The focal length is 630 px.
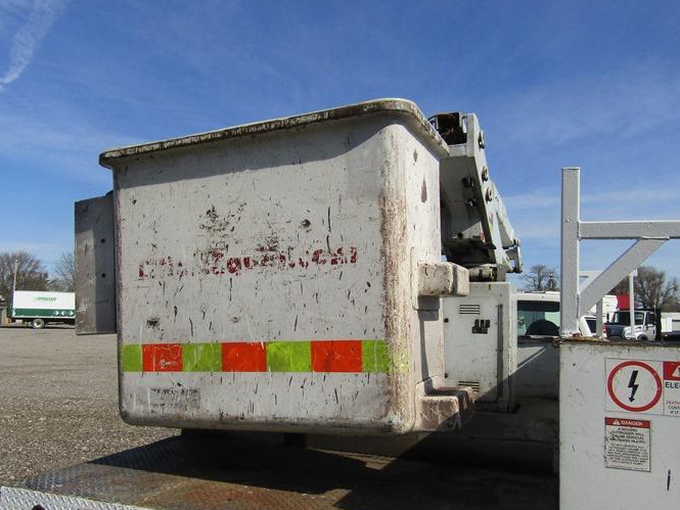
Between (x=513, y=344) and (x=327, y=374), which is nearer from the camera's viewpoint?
(x=327, y=374)

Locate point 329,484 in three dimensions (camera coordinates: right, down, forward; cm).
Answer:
(-4, 94, 257)

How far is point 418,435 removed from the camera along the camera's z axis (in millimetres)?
2935

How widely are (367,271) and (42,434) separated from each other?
738 centimetres

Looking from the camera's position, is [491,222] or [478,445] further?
[491,222]

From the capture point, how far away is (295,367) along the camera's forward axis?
223 centimetres

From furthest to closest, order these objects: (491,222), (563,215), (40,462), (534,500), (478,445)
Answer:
(40,462)
(491,222)
(478,445)
(534,500)
(563,215)

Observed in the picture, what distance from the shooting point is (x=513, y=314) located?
3.61 metres

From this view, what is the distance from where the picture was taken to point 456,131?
118 inches

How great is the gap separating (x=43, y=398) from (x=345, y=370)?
35.1 ft

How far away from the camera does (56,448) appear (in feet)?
23.6

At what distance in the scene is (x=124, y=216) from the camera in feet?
8.65

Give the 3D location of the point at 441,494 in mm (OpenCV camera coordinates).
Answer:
(397, 938, 2450)

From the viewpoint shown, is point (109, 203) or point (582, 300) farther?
point (109, 203)

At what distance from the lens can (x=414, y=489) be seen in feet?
8.28

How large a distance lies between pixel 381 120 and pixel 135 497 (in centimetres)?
166

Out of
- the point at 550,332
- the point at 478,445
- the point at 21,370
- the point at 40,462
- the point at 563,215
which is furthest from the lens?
the point at 21,370

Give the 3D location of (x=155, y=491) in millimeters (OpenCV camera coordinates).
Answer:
(-718, 921, 2454)

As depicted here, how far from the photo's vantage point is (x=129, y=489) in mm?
2485

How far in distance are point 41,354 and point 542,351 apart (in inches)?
891

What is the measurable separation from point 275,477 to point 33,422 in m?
7.50

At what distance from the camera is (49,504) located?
2.38 m

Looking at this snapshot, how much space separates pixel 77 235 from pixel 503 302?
88.9 inches
